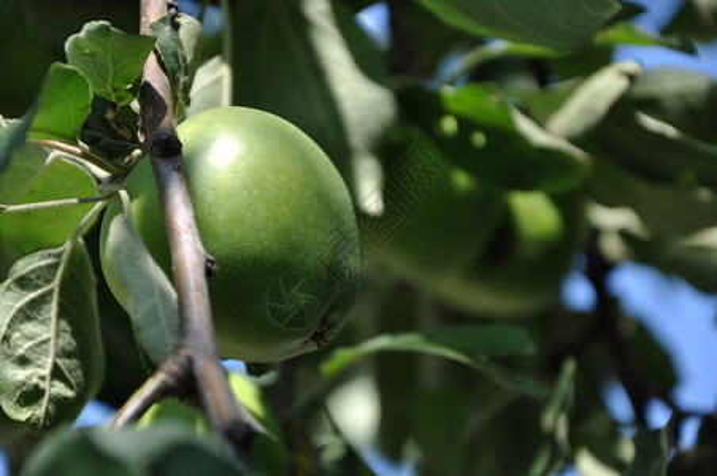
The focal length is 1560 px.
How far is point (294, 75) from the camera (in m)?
0.526
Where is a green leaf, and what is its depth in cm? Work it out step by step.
Position in the image: (452, 349)
Opposite edges: (337, 349), (533, 351)
Apparent size = √((533 - 337)² + (351 - 349)²) = 196 px
True size ≈ 7.0 cm
Depth = focal length · true size / apparent size = 1560 · 7.0 / 196 = 55.7 cm
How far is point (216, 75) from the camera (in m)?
0.493
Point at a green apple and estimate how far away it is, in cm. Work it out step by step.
Position in the image: (259, 230)
Opposite edges: (192, 116), (319, 345)
Apparent size = √((319 - 192)² + (345 - 116)²) = 262 px
True size ≈ 6.7 cm
Depth = focal length · true size / apparent size = 1560 · 6.7 / 262 = 39.9 cm
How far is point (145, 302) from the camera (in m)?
0.354
